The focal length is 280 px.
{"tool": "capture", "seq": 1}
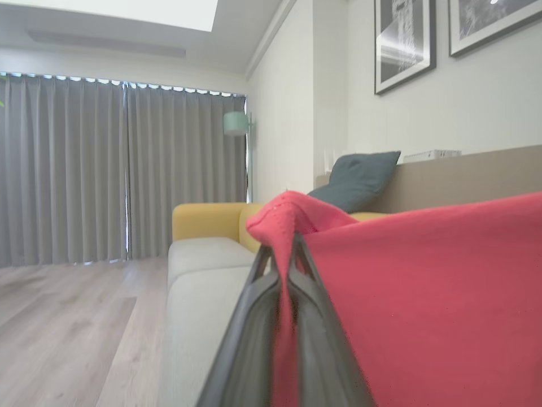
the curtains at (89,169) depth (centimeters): 318
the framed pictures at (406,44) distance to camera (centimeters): 142
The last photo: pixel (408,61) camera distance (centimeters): 142
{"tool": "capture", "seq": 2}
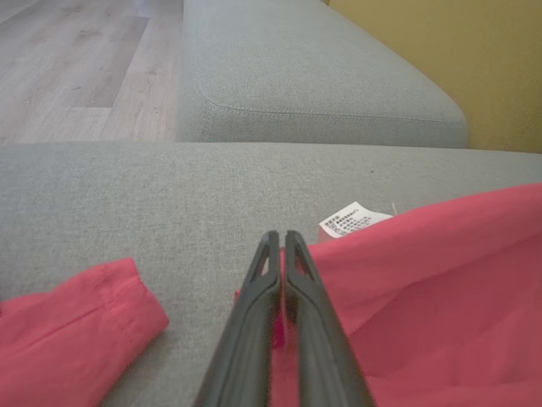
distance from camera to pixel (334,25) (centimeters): 76
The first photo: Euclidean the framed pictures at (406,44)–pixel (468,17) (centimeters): 34
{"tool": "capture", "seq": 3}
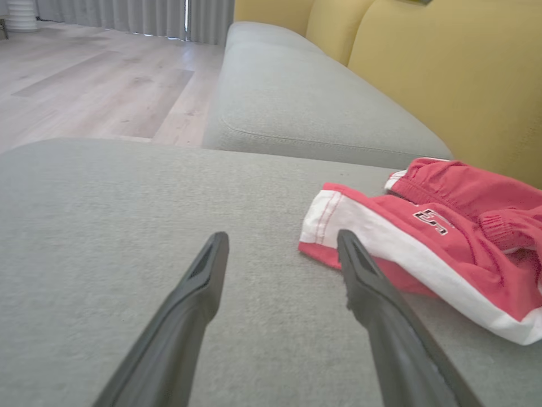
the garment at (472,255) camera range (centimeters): 19
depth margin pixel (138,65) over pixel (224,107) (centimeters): 142
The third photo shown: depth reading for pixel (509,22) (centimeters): 57
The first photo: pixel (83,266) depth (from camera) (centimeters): 298
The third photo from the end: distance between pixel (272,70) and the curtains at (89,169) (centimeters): 231
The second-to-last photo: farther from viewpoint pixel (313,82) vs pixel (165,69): pixel (165,69)
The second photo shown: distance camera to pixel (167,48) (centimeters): 147
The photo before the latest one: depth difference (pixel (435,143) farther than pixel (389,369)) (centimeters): 38
